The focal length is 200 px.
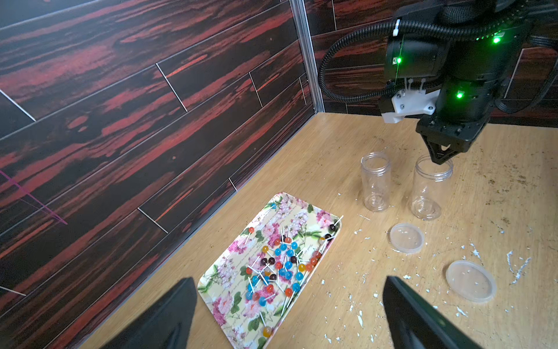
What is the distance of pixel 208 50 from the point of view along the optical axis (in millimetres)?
501

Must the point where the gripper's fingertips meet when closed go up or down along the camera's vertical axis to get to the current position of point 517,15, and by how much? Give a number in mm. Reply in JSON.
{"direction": "up", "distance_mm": 180}

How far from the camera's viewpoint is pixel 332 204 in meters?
0.48

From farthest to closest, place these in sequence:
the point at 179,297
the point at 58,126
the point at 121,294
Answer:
the point at 121,294
the point at 58,126
the point at 179,297

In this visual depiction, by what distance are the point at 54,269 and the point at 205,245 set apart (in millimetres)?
280

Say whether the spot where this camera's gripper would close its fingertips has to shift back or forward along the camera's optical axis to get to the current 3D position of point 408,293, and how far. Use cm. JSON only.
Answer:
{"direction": "back", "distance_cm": 2.5}

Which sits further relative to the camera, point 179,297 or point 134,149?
point 134,149

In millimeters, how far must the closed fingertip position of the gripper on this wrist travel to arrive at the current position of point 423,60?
257

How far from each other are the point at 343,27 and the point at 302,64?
0.18 metres

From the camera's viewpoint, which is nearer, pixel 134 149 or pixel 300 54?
pixel 134 149

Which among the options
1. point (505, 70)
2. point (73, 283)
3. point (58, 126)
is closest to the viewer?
point (505, 70)

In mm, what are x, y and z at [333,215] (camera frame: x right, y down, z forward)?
(107, 81, 443)

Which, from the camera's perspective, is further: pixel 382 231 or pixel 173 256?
pixel 173 256

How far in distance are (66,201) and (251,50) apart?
554mm

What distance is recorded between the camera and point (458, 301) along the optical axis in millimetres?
291

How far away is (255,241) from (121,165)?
336 millimetres

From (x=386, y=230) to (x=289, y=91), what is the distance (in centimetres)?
56.3

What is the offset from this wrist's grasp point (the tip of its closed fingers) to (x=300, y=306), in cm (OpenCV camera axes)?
(2.6, 16.8, 25.6)

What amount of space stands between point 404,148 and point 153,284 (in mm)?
734

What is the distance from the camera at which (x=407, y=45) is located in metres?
0.21

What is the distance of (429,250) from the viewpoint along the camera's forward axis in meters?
0.35

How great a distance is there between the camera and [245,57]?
0.58 metres

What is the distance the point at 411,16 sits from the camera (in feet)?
0.67

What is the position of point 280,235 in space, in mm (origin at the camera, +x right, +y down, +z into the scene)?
(-12, 130, 464)

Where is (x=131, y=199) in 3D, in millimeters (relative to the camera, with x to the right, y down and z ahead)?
(-358, 50, 453)

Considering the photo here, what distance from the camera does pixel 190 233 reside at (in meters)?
0.58

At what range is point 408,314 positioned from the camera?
2.61 inches
